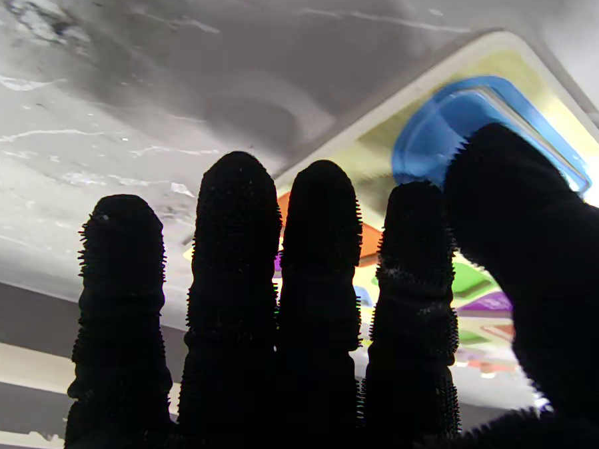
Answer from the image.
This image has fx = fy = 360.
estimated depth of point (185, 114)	10.3 cm.
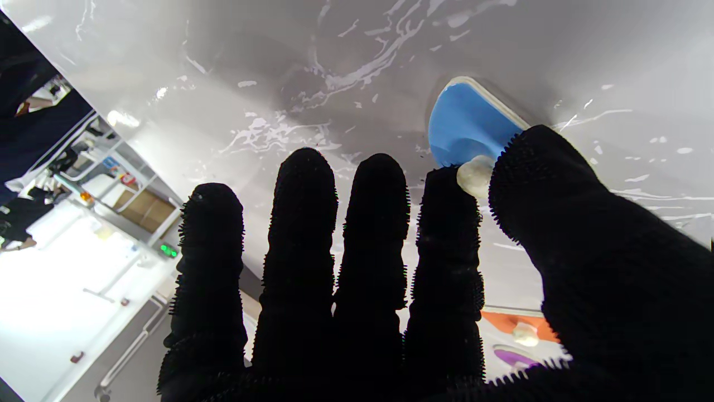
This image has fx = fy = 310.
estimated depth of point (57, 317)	297.6 cm.
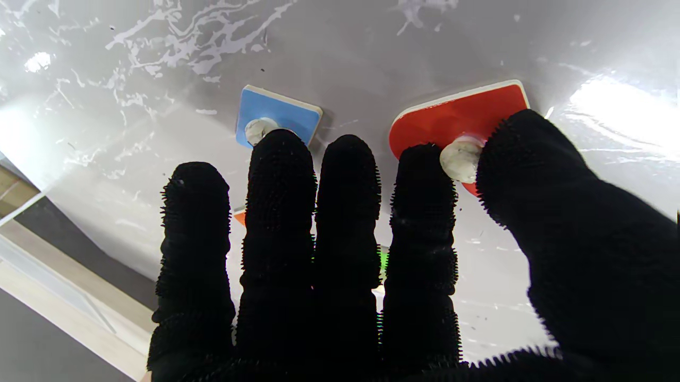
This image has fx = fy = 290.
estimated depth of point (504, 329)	16.4 cm.
